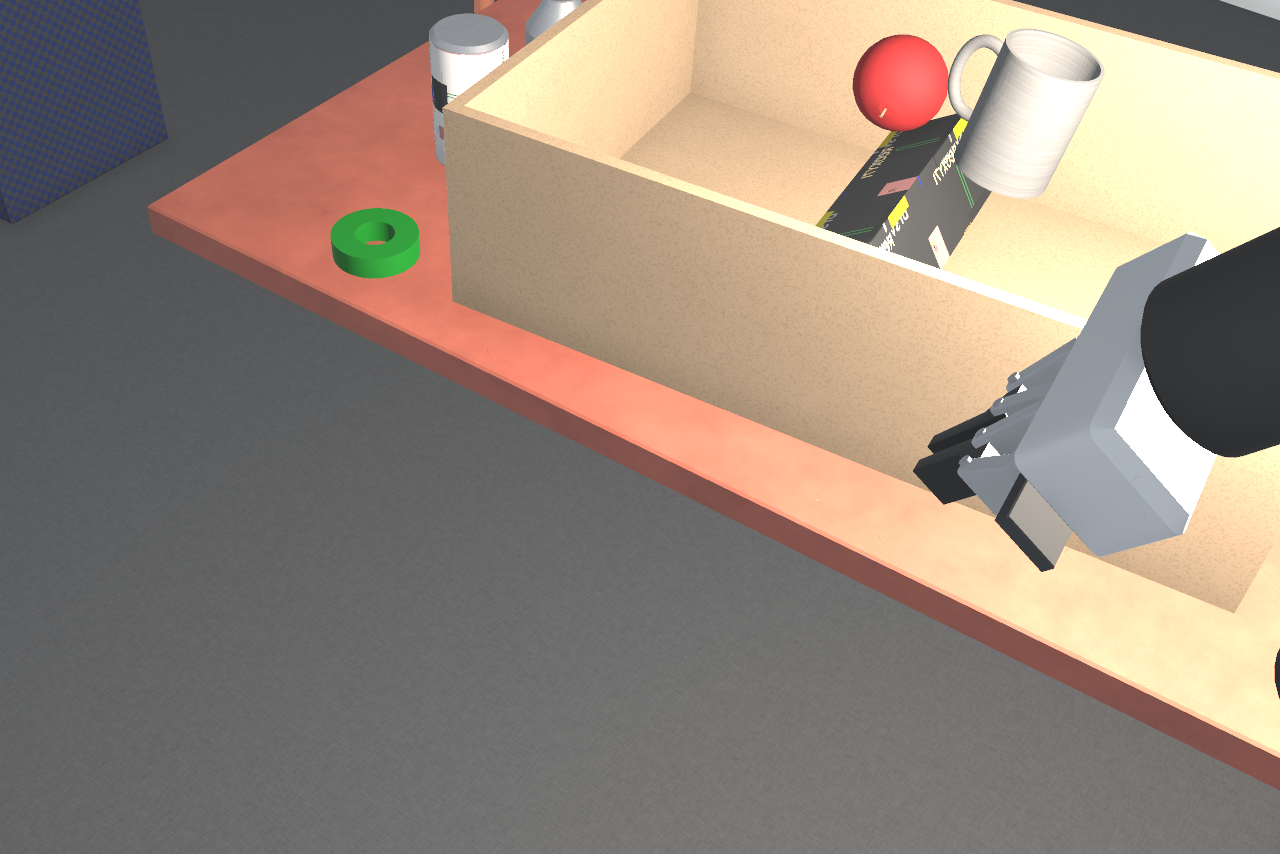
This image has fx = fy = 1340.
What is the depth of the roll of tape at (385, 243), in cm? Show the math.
Actual size ≈ 6.9 cm
Edge pixels: (331, 243), (419, 243)
Size in pixels = 419 - 331 = 88 px
Distance from the camera = focal length * actual size / size in pixels = 1340 * 6.9 / 88 = 105.1 cm
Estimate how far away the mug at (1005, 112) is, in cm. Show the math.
Actual size ≈ 12.6 cm
Edge pixels: (971, 179), (1047, 31)
Size in pixels = sqrt((1047 - 971)^2 + (179 - 31)^2) = 166 px
Distance from the camera = focal length * actual size / size in pixels = 1340 * 12.6 / 166 = 101.7 cm
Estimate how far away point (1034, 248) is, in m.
1.135
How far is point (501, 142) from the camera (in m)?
0.921
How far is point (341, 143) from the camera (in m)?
1.200
